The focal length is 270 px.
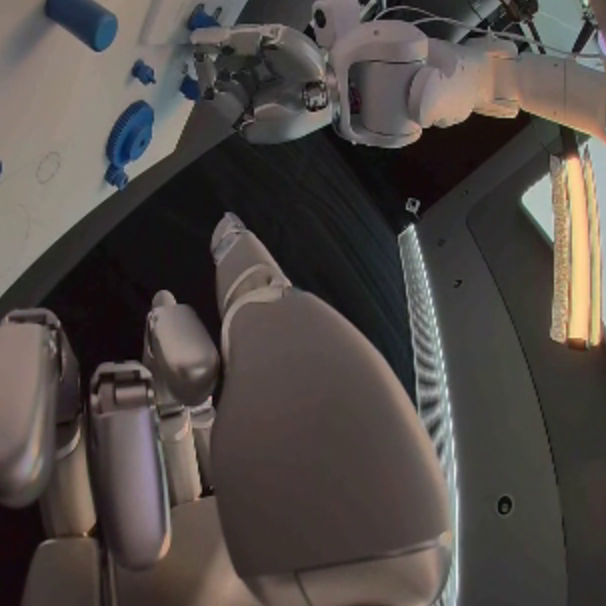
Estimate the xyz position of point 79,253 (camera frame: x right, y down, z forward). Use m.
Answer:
(-0.295, -0.063, 0.274)

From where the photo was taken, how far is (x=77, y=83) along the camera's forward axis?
11.7 centimetres

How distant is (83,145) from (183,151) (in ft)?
0.994

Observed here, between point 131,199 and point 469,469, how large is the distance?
1628 millimetres

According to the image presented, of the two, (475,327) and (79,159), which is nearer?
(79,159)

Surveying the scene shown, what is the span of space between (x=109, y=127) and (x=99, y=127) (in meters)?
0.015

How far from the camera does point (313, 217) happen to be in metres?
1.491

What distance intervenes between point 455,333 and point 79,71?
6.707 feet

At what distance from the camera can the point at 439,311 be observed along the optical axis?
6.378ft

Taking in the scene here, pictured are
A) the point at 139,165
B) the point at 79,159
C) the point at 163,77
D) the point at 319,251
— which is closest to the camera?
the point at 79,159

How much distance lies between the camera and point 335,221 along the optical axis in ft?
5.548

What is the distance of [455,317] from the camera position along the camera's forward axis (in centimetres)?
182.0

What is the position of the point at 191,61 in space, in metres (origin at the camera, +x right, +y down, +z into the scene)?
(-0.114, -0.227, 0.246)

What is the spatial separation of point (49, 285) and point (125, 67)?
0.771 feet

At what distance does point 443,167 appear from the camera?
2.595m

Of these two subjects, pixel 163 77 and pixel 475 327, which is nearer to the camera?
pixel 163 77

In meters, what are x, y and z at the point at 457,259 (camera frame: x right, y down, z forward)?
(1.306, -0.311, 2.116)

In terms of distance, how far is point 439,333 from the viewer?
183.8cm

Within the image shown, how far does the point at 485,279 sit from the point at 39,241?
2298mm

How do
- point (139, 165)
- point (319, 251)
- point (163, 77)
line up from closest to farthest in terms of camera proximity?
point (163, 77) < point (139, 165) < point (319, 251)

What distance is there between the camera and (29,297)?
19.6 centimetres

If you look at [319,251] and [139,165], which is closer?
[139,165]

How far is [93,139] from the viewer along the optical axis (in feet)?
0.564
